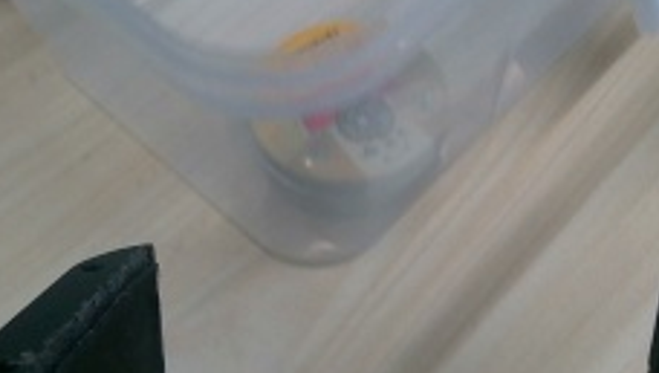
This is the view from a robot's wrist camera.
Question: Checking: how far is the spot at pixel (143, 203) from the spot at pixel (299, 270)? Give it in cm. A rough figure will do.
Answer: 7

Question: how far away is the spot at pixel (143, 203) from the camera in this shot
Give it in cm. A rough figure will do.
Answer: 24

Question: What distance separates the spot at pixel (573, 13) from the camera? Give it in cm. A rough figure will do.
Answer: 27

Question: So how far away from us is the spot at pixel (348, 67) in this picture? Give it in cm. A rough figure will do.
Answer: 14

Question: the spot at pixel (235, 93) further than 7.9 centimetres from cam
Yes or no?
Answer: Yes.

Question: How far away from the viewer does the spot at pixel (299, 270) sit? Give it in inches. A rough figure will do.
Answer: 9

